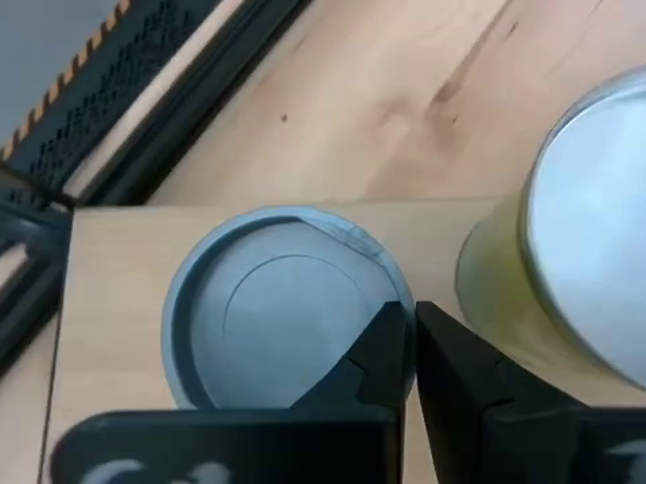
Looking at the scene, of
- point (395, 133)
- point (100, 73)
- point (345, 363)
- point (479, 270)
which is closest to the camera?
point (345, 363)

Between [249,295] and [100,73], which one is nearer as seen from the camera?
[249,295]

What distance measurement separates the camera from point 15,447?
0.232 metres

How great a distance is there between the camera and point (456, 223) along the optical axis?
178 mm

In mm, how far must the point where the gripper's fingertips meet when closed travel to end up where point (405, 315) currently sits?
11

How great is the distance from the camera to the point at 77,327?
0.190 metres

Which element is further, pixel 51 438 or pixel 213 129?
pixel 213 129

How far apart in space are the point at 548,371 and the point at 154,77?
26.8 centimetres

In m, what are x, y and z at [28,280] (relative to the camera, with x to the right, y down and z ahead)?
(-0.144, 0.019, 0.230)

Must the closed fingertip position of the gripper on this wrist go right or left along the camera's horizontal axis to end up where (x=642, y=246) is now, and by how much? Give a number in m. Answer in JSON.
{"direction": "right", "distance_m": 0.040}

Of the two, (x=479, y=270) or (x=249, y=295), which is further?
(x=479, y=270)

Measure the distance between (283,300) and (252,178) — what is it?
0.141 m

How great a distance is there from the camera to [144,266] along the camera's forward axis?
19.2cm

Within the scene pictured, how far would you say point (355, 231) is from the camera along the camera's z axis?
0.106m

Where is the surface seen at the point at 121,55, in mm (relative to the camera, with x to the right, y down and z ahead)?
(-261, -244, 599)

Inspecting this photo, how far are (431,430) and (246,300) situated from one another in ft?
0.184

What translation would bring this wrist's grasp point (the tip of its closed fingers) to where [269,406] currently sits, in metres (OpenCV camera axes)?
(-0.035, 0.022, 0.004)

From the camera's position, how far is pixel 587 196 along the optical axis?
0.081 metres

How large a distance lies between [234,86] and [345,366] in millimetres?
217

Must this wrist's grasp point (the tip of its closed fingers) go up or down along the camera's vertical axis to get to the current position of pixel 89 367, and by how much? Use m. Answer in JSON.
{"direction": "down", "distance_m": 0.031}

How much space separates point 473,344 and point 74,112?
648mm

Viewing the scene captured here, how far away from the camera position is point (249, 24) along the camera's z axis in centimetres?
24.6

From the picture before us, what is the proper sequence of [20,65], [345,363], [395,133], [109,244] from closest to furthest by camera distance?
[345,363] → [109,244] → [395,133] → [20,65]

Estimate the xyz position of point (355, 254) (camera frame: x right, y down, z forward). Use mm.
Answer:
(9, 3, 110)

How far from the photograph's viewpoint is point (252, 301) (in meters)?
0.116

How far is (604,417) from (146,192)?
246 millimetres

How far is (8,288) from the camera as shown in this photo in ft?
0.754
